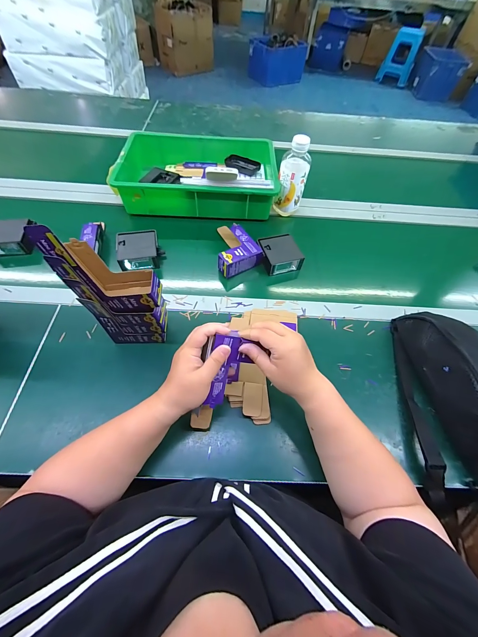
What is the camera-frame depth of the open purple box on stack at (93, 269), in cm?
35.2
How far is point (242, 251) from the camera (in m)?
0.599
